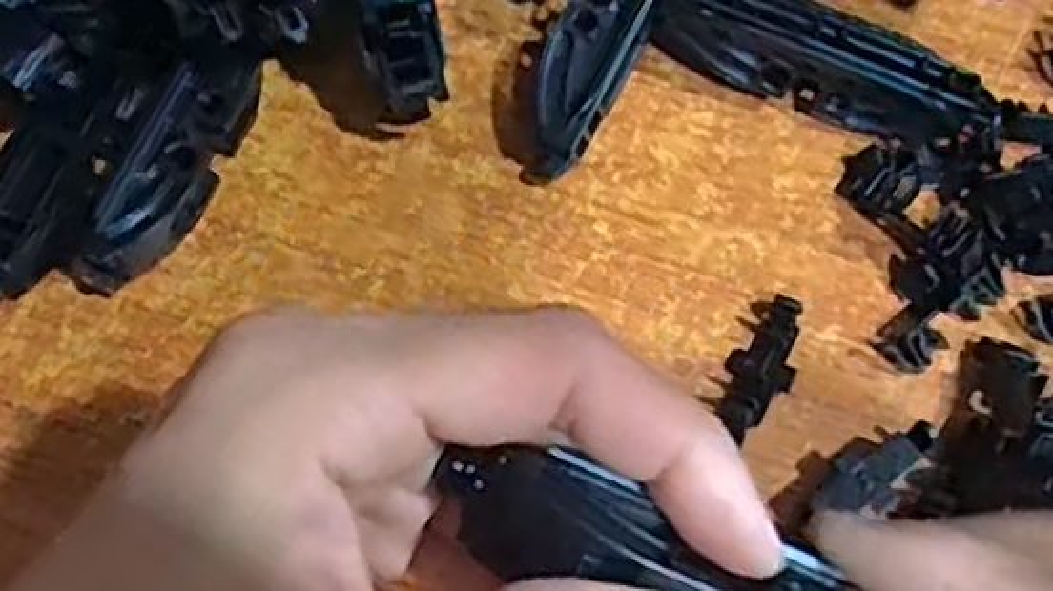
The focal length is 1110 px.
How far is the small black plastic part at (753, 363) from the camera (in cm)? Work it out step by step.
Opposite edges: (795, 298), (730, 433)
Actual size ≈ 3.3 cm
Size in the image = sqrt((795 - 730)^2 + (433 - 298)^2) = 150 px
Distance = focal length * actual size / size in the image = 1110 * 3.3 / 150 = 24.4 cm
